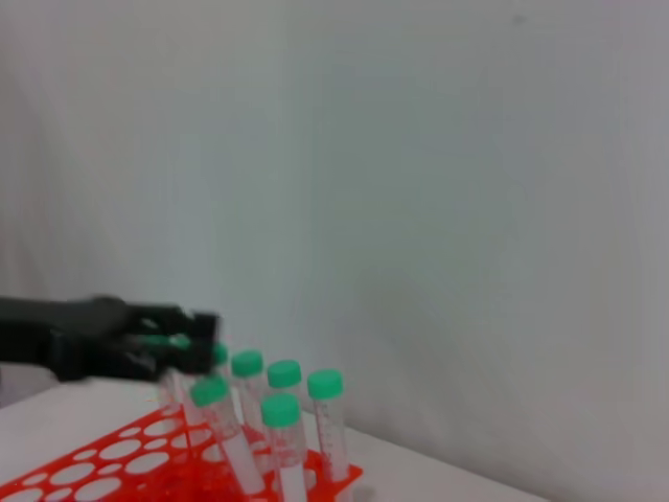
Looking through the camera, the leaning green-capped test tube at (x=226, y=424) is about 38.2cm away.
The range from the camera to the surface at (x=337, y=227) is 51.5cm.
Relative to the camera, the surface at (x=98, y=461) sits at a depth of 45.8cm.
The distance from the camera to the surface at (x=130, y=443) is 48.7cm.
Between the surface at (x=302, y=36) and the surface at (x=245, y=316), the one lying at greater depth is the surface at (x=245, y=316).
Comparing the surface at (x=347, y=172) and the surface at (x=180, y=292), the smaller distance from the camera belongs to the surface at (x=347, y=172).
